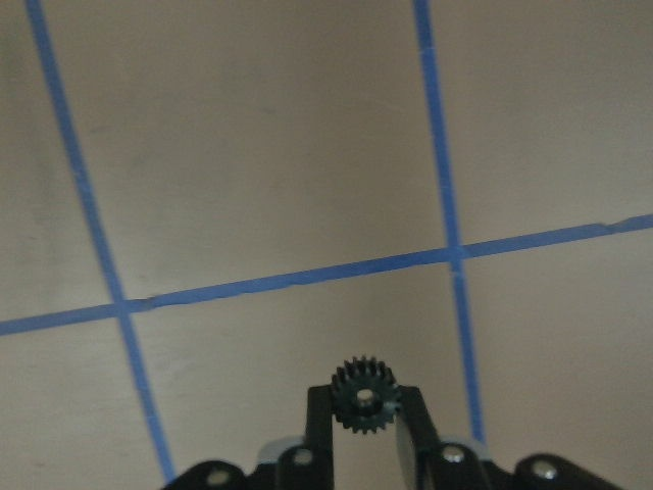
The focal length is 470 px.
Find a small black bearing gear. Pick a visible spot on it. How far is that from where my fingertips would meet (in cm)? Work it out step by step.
Where the fingertips would meet: at (363, 415), depth ≈ 16.0 cm
Small black bearing gear: at (365, 393), depth ≈ 15.4 cm
Ahead = object depth − fingertip depth = 15.4 − 16.0 = -0.6 cm
Right of the fingertips ≈ 0.0 cm
Down from the fingertips ≈ -1.0 cm
Total distance = √(ahead² + right² + down²) = √((-0.6)² + 0.0² + (-1.0)²) = 1.2 cm
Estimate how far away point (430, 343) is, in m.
0.35
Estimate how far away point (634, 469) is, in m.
0.38
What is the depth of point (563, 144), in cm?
32.2
